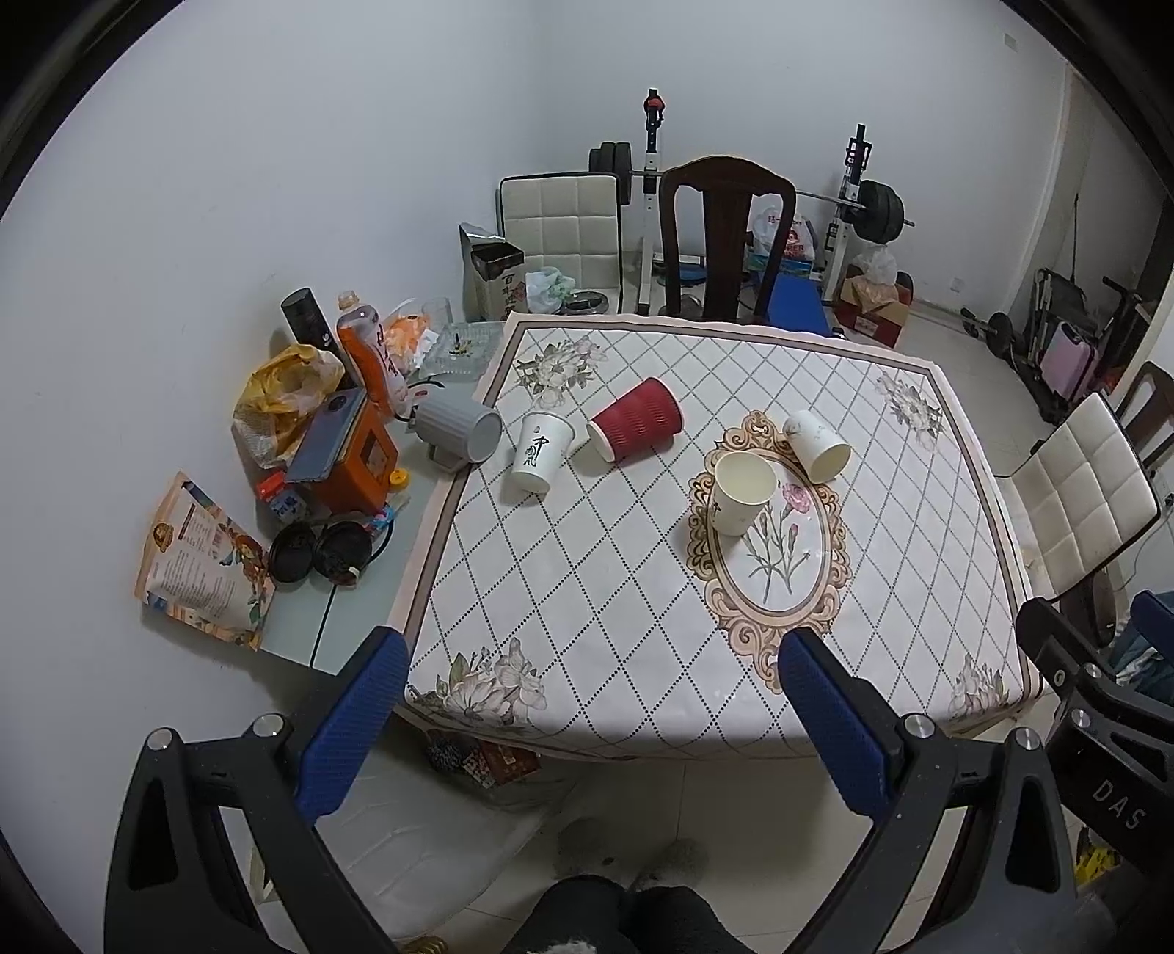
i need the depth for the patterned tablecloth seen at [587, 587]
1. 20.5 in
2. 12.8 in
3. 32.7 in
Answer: 1
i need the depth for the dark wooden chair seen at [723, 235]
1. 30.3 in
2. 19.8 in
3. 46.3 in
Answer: 3
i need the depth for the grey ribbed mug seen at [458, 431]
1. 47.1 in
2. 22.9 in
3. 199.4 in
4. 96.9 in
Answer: 2
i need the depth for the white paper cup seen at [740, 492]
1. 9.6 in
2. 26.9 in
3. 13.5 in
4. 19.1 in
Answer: 4
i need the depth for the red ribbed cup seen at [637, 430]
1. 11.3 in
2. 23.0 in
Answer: 2
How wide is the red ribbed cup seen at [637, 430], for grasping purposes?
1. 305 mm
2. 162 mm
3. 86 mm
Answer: 3
